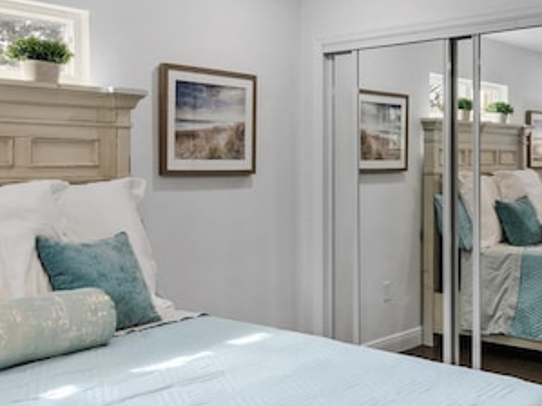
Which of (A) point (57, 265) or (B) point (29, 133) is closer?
(A) point (57, 265)

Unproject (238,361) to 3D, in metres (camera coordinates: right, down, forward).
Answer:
(-0.11, 0.52, 2.36)

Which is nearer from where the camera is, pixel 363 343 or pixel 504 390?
pixel 504 390

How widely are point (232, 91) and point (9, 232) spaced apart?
186 cm

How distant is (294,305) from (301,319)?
0.34 feet

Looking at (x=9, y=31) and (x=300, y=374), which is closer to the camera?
(x=300, y=374)

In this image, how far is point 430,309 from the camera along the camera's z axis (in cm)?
407

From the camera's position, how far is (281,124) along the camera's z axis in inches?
177

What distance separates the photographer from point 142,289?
112 inches

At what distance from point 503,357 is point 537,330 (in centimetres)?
25

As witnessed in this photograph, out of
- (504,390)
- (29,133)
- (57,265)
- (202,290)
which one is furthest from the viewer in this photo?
(202,290)

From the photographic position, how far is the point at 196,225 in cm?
403

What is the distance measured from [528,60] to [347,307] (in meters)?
1.85

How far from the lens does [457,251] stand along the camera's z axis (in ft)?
12.9

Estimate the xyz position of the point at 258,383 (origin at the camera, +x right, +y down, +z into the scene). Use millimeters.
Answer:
(-37, 528, 2128)

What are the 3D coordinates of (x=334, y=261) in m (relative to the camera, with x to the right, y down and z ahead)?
(0.41, 0.37, 4.59)

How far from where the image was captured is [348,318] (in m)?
4.52

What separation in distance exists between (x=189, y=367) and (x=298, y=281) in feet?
7.94

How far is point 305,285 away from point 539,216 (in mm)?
1589

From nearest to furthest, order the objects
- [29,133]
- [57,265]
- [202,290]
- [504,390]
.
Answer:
[504,390], [57,265], [29,133], [202,290]

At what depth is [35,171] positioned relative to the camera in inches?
127

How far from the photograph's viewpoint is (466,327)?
390 cm

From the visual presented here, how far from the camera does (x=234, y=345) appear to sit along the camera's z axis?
258 centimetres
